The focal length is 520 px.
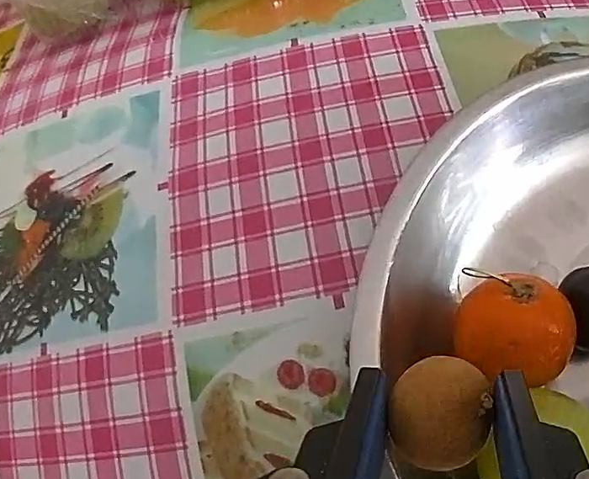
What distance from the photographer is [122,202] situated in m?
0.21

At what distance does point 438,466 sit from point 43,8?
0.932ft

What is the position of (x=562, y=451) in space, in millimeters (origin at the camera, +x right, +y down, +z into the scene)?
(46, 39, 77)

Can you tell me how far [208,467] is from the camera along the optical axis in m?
0.16

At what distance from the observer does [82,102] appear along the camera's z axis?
0.25 m

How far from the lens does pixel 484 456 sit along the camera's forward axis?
123 mm

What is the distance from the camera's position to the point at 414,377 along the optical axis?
10.8 centimetres

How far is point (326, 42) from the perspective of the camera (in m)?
0.23

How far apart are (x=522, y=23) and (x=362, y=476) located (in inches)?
8.80

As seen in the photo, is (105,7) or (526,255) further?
(105,7)

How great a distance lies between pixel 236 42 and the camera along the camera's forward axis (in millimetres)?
243

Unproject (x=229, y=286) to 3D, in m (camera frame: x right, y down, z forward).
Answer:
(-0.024, 0.017, 0.187)

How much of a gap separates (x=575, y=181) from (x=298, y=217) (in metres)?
0.11

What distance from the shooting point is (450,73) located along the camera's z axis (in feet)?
0.69

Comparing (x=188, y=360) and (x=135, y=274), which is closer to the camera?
(x=188, y=360)

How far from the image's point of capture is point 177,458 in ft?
0.54

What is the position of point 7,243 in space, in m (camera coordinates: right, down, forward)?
(-0.138, 0.001, 0.219)

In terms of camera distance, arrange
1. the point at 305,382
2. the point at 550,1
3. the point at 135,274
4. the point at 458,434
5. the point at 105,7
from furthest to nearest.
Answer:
the point at 105,7 > the point at 550,1 > the point at 135,274 > the point at 305,382 > the point at 458,434

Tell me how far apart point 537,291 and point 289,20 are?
180mm

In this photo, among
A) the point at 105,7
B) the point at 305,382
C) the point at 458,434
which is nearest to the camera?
the point at 458,434

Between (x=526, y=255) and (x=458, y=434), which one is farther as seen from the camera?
(x=526, y=255)

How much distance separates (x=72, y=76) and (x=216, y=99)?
98mm

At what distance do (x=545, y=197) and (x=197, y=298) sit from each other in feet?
0.44
